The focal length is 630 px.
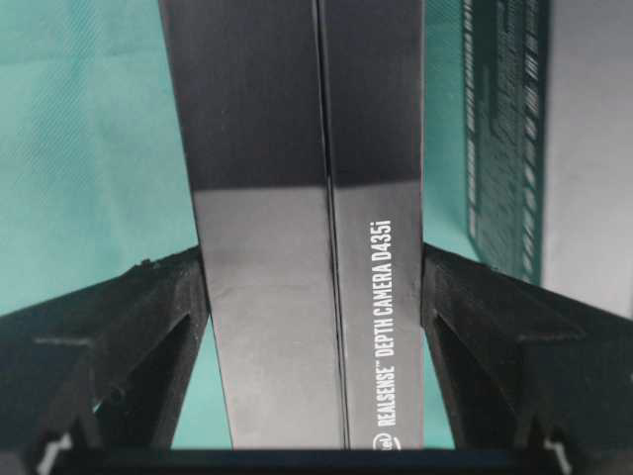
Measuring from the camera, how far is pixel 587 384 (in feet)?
0.288

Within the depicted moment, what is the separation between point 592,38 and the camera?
16.2 centimetres

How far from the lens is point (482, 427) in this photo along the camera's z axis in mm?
120

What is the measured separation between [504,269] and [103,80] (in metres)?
0.164

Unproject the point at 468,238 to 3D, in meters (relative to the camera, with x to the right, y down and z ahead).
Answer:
(0.071, 0.003, 0.278)

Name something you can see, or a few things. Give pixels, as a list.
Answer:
- held box (309, 238)

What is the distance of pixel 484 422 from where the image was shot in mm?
122

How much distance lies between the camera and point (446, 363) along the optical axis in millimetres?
134

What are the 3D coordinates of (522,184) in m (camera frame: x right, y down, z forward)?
(0.067, -0.015, 0.195)

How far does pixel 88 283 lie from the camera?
277mm

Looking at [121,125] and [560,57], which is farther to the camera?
[121,125]

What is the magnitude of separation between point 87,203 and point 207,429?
13.4 centimetres

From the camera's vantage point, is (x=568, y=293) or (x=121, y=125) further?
(x=121, y=125)

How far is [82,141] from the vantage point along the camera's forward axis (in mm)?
246

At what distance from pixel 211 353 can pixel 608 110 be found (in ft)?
0.666

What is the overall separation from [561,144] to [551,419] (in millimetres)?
106

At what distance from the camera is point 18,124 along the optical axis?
24.1 centimetres

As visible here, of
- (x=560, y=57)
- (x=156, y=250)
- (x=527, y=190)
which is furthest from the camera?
(x=156, y=250)
